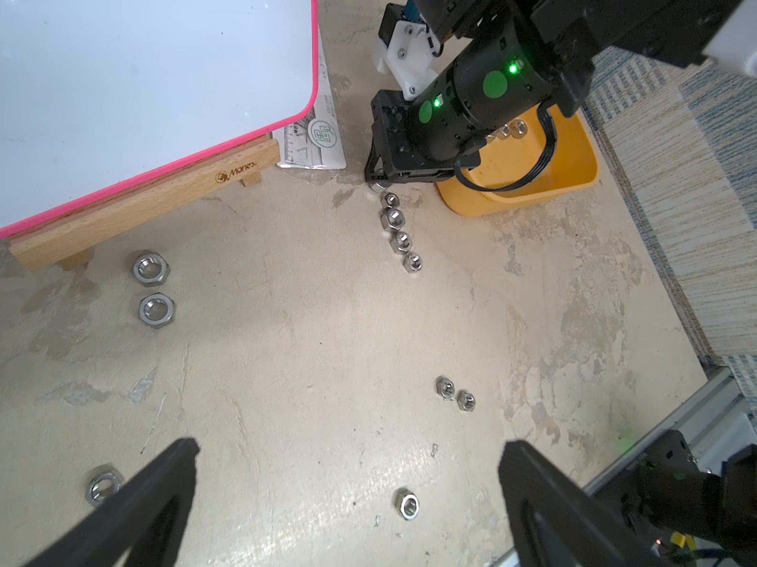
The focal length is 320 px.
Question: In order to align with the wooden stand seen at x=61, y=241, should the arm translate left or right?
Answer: left

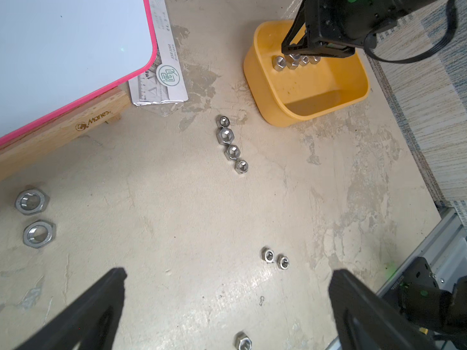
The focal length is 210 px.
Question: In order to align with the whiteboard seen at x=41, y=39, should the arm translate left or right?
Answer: left

